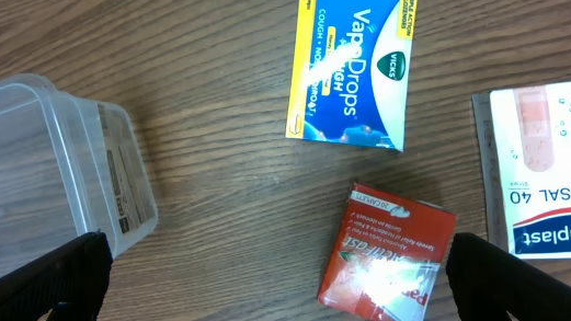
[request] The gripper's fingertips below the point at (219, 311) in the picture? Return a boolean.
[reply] False.
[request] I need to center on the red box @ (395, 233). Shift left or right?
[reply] To line up with the red box @ (395, 233), the gripper must shift right.
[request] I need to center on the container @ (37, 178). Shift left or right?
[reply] To line up with the container @ (37, 178), the gripper must shift left.
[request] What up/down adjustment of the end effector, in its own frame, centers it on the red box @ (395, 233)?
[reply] For the arm to point straight at the red box @ (395, 233), its up/down shift in the gripper's frame is 9.3 centimeters down.
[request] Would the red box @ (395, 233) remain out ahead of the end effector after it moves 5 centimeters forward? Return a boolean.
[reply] True
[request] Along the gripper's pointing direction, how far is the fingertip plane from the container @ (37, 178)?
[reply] The forward offset of the container @ (37, 178) from the gripper's fingertips along the gripper's pointing direction is 19.0 centimeters.
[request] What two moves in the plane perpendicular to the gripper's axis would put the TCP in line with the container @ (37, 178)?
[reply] To line the gripper up with the container @ (37, 178) in its own frame, it should move 21.0 centimeters left and 10.3 centimeters down.
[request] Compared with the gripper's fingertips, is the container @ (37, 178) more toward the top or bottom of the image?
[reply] The container @ (37, 178) is nearer the top of the image than the gripper's fingertips.
